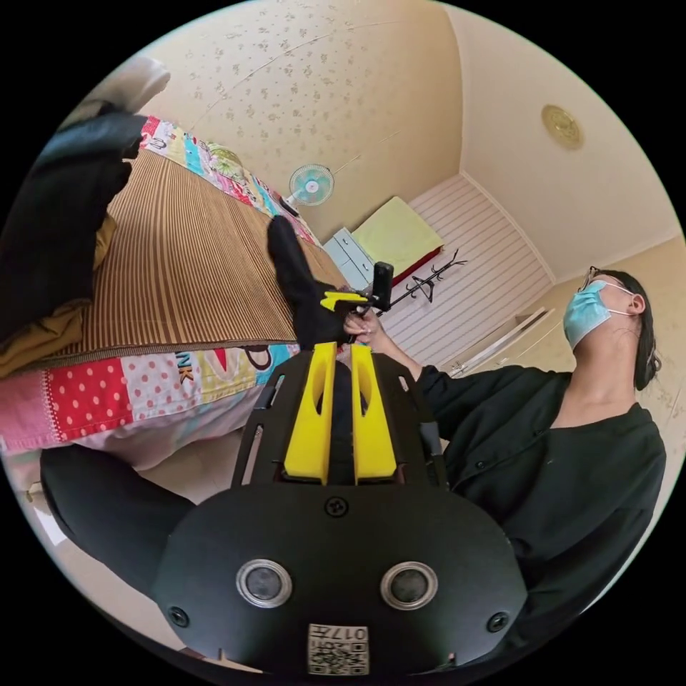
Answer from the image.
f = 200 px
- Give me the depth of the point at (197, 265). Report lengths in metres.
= 0.47
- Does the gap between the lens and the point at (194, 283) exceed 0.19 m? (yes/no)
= Yes
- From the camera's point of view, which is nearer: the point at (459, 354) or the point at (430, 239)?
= point at (430, 239)
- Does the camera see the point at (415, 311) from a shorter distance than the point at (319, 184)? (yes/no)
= No
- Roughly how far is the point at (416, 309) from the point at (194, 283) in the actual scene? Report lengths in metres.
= 3.43
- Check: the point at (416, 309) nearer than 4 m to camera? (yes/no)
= Yes
